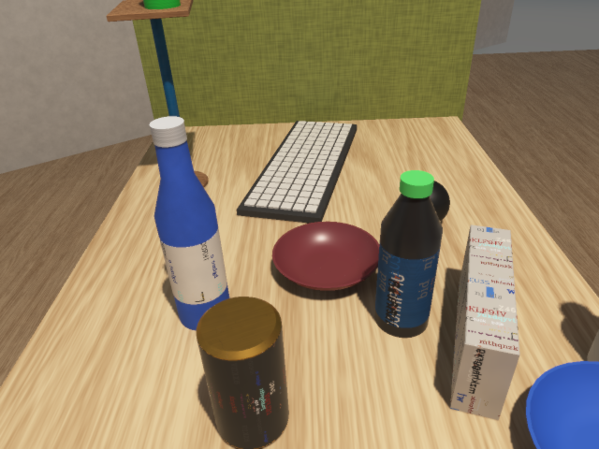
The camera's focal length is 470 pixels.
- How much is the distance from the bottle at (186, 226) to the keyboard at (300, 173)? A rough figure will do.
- 37 centimetres
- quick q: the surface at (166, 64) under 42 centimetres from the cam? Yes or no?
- no
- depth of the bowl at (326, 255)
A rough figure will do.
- 62 centimetres
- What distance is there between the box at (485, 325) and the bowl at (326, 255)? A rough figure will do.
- 26 centimetres
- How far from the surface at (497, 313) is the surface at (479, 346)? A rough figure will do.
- 4 centimetres
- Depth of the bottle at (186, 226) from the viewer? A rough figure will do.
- 45 centimetres
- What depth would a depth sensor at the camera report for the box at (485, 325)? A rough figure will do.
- 40 centimetres
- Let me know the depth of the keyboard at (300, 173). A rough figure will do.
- 79 centimetres
